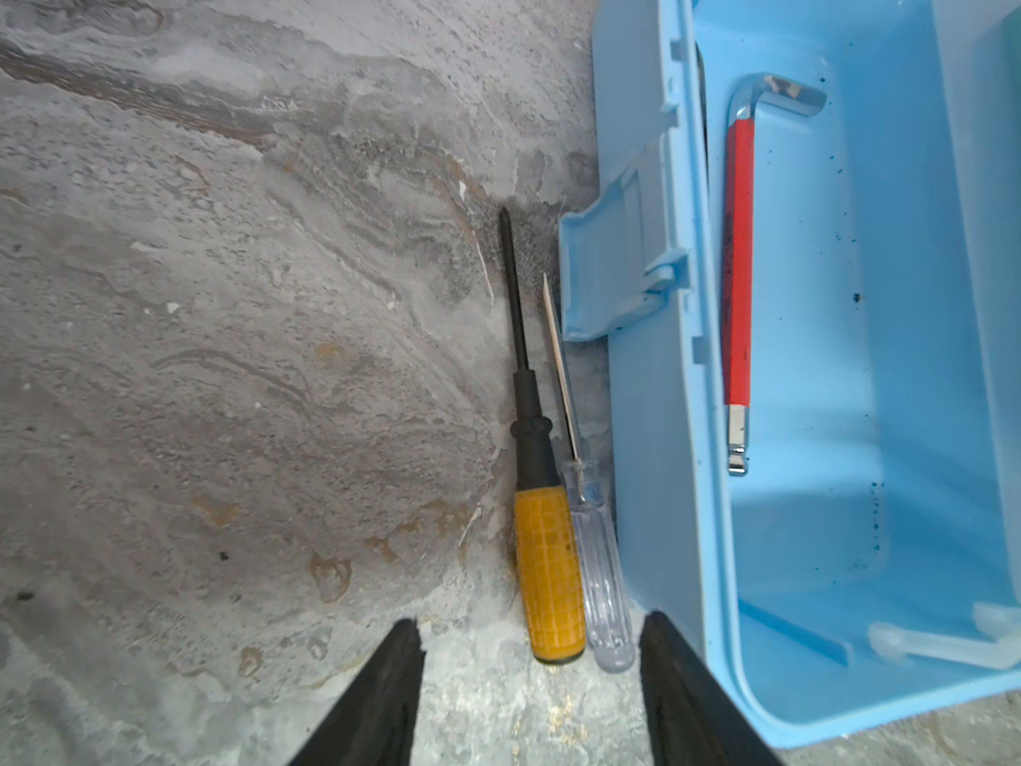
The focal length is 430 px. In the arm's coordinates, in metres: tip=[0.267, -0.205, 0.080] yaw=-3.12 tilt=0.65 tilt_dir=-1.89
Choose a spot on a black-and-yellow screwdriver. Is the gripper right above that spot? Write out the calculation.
Black-and-yellow screwdriver: at (549, 565)
Spot straight below the gripper: (479, 567)
Error right in the picture: about 0.021 m
Error up in the picture: about 0.004 m
Picture right, in the arm's axes = (cos(yaw), sin(yaw)) = (cos(-3.12), sin(-3.12)) = (-1.000, -0.022)
Picture up, in the arm's axes = (-sin(yaw), cos(yaw)) = (0.022, -1.000)
Move = error right * picture right + error up * picture up = 0.021 * (-1.000, -0.022) + 0.004 * (0.022, -1.000) = (-0.021, -0.004) m
New position = tip + move = (0.267, -0.205) + (-0.021, -0.004) = (0.246, -0.209) m
Distance to move = sqrt((-0.021)^2 + (-0.004)^2) = 0.021 m
Lined up (within 0.02 m)? 0.021 >= 0.02, so no
